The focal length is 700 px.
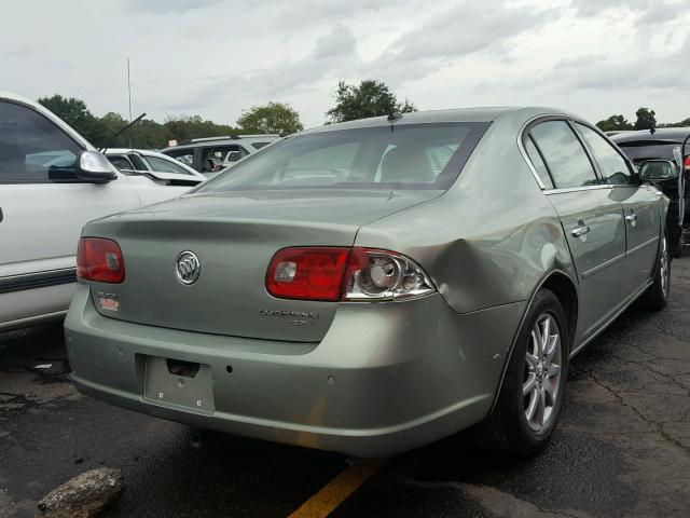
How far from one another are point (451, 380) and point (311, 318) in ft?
1.65

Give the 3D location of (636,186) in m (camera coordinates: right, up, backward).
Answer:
(1.89, 0.47, -4.55)

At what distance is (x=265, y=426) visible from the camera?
2238mm

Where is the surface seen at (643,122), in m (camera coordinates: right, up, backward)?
(20.42, 9.34, -48.22)

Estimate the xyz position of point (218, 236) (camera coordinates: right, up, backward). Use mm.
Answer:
(-432, 75, -2402)

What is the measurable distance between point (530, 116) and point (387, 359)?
5.88ft

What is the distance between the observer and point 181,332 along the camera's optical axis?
2461mm

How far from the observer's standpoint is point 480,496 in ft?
8.38

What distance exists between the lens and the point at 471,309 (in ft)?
7.76

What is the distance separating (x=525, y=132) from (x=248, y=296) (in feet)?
5.42

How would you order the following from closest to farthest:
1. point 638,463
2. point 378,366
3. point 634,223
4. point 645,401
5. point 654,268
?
point 378,366 → point 638,463 → point 645,401 → point 634,223 → point 654,268

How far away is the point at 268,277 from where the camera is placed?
2.28 m

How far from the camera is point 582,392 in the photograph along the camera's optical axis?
144 inches

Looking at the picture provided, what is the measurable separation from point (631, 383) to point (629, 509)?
4.84ft

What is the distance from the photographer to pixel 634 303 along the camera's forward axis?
17.5 feet

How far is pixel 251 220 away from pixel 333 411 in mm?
700

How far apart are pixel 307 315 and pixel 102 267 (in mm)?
991

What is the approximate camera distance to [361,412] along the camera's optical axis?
2121 millimetres

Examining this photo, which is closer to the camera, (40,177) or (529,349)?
(529,349)

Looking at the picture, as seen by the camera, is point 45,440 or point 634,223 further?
point 634,223

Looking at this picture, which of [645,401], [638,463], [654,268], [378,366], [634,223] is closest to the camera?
[378,366]

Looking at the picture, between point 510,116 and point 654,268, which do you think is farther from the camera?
point 654,268

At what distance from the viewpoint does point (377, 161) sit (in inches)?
122
